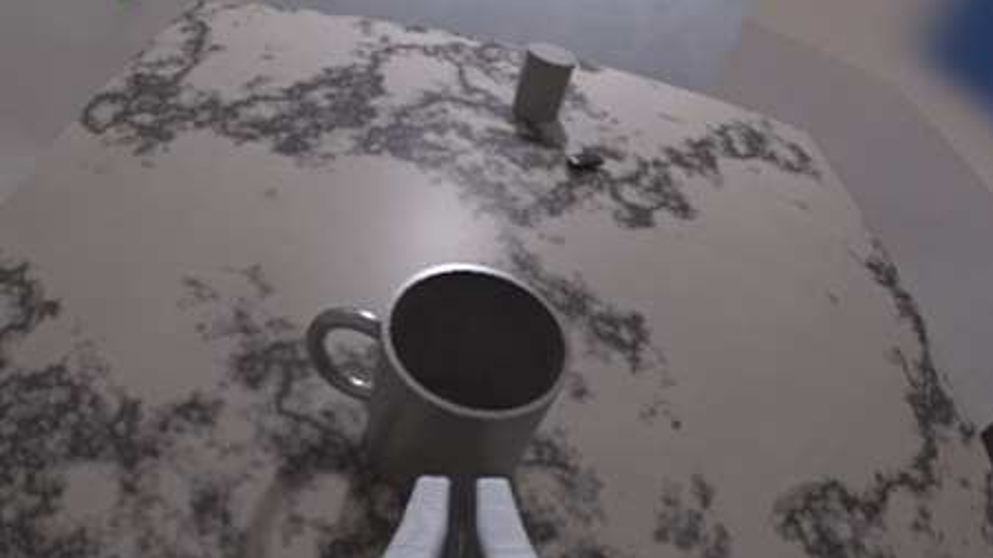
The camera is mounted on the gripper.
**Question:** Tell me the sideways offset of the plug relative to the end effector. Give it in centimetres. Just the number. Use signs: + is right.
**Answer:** 10.2

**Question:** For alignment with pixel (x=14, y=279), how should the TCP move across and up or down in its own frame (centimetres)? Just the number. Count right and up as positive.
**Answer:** [-30.0, 0.2]

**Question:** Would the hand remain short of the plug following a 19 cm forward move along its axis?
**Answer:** Yep

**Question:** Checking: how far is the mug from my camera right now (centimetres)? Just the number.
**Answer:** 33.4

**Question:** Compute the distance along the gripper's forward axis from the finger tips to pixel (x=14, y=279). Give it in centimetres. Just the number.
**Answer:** 20.6

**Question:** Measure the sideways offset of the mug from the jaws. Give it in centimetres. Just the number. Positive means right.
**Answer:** -0.4

